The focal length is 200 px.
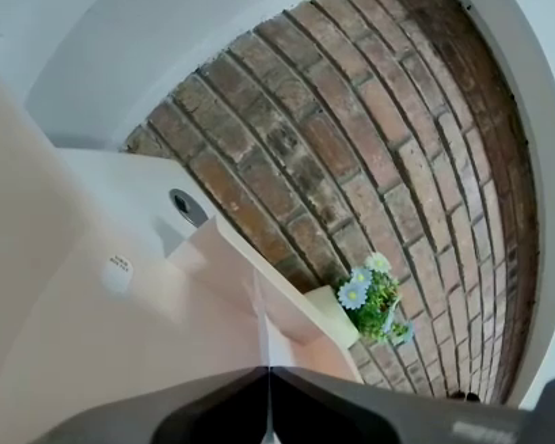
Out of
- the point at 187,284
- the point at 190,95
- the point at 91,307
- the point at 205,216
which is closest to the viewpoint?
the point at 91,307

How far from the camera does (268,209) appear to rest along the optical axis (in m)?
0.339

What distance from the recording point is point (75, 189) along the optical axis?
0.098 metres

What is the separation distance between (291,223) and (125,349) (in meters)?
0.297

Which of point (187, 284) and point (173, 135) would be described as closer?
point (187, 284)

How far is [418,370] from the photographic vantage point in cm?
44.2

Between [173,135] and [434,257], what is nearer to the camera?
[173,135]

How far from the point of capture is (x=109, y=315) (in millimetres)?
73

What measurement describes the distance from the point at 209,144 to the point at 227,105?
0.068 metres

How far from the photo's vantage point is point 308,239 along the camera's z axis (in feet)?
1.154

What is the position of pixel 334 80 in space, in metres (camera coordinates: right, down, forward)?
(0.091, -0.228, 0.304)

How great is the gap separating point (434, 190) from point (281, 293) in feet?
1.217

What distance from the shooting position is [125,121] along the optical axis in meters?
0.281

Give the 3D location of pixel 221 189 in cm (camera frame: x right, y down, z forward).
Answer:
(-8.9, -5.4, 32.8)

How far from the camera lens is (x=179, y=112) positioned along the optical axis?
301mm

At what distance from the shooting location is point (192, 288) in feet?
0.464

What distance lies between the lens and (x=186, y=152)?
31.4cm

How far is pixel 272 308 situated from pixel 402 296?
358 mm

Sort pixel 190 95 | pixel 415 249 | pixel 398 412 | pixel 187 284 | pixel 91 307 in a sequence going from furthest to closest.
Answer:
pixel 415 249
pixel 190 95
pixel 187 284
pixel 91 307
pixel 398 412

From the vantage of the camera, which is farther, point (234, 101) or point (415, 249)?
point (415, 249)

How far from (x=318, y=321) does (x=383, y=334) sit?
16.8 centimetres

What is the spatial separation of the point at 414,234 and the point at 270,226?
0.902ft

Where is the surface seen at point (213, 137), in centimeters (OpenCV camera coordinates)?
(-9.8, -13.5, 31.2)
